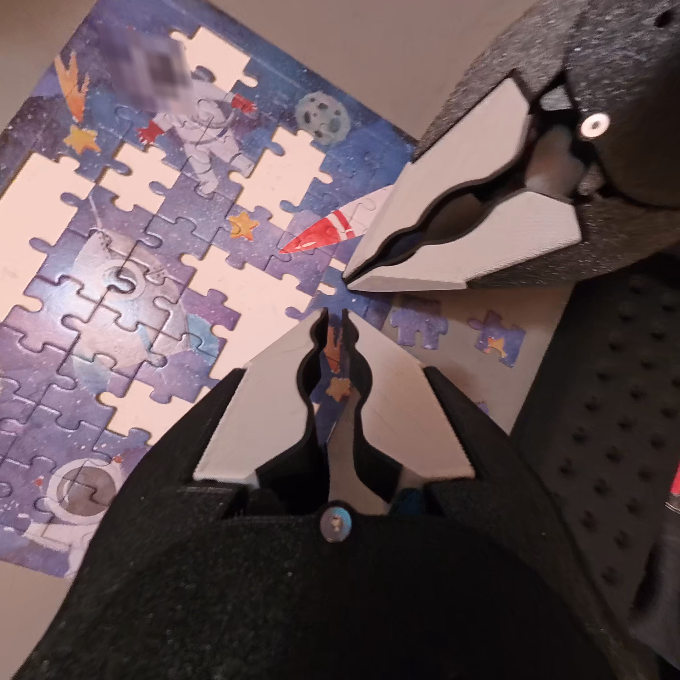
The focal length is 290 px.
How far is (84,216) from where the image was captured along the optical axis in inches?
5.70

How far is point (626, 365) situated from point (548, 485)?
0.305ft

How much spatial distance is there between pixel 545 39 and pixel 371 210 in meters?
0.098

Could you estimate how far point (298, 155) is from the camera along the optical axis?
17.1 cm

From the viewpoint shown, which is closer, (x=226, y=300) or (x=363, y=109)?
(x=226, y=300)

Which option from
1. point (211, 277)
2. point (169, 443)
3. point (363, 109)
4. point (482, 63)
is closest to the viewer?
point (169, 443)

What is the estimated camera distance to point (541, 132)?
4.40 inches

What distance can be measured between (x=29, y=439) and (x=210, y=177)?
159mm

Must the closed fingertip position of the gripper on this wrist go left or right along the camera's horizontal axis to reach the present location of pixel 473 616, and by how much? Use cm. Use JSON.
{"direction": "right", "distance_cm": 1.9}

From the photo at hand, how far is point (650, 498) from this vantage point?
0.576ft

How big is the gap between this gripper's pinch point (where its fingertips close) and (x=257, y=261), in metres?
0.056

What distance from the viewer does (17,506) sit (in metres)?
0.134

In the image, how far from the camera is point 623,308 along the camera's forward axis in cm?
18.8

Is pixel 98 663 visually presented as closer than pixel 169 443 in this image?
Yes

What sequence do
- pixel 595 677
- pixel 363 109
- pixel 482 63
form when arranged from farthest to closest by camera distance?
1. pixel 363 109
2. pixel 482 63
3. pixel 595 677

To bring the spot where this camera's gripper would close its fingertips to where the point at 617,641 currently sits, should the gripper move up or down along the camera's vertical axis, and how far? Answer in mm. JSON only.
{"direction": "down", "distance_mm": 59}

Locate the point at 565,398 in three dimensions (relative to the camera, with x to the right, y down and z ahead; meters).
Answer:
(0.142, 0.037, 0.180)

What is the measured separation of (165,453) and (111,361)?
109 mm

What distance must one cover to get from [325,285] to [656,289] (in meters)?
0.222

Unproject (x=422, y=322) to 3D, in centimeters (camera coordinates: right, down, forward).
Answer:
(5.2, -1.1, 18.1)

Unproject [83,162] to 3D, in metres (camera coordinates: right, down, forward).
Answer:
(-0.131, -0.091, 0.146)

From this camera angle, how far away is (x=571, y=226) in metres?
0.102

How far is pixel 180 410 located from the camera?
150 millimetres

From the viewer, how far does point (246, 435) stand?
7.2 cm

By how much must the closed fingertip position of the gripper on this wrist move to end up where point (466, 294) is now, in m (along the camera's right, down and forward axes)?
(0.083, -0.016, 0.035)

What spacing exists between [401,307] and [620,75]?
0.390 ft

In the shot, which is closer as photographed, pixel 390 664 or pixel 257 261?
pixel 390 664
